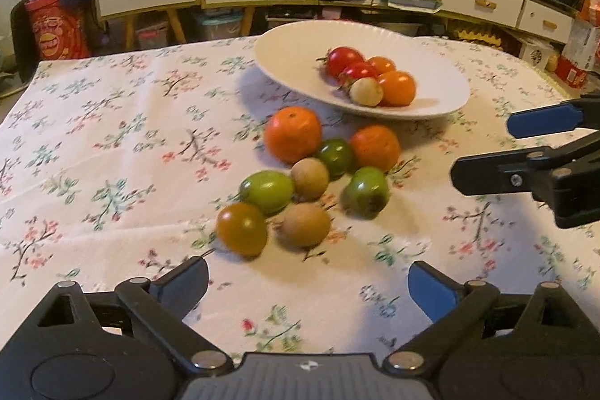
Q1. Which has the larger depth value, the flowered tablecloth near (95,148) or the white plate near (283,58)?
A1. white plate

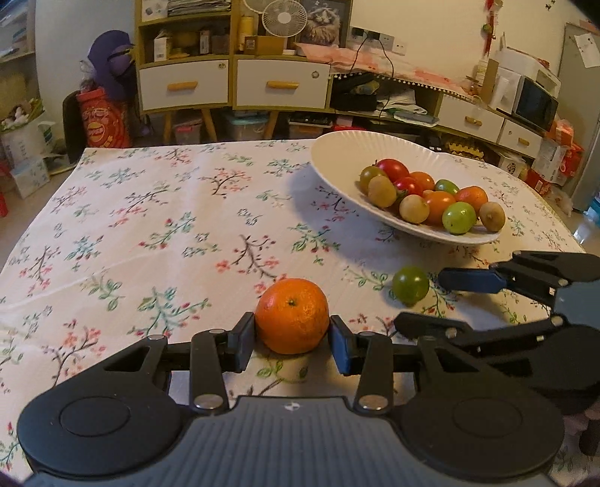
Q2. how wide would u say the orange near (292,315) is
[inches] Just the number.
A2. 1.5

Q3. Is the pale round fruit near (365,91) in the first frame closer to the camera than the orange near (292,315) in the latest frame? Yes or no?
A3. no

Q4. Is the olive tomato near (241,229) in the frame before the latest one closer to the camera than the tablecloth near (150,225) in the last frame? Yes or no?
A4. yes

